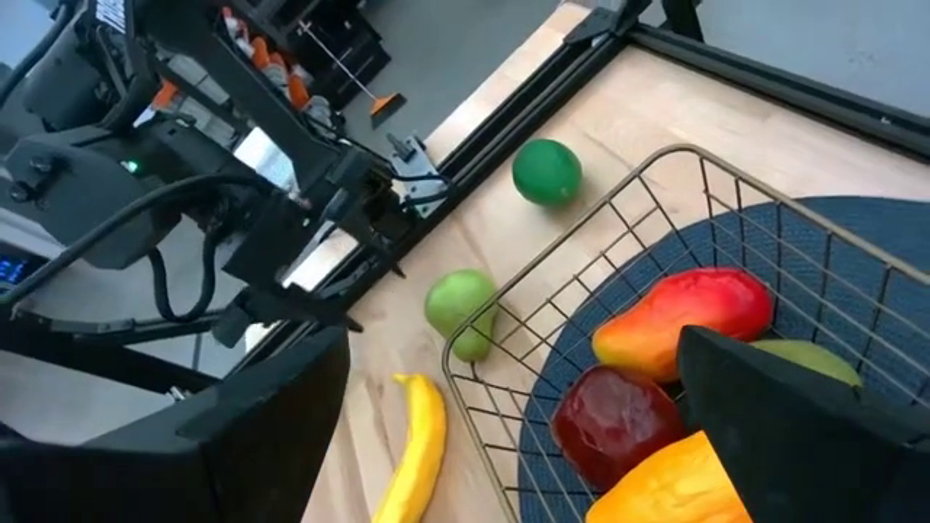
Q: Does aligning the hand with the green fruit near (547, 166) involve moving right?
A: yep
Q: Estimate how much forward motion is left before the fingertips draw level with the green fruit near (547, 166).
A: 374 millimetres
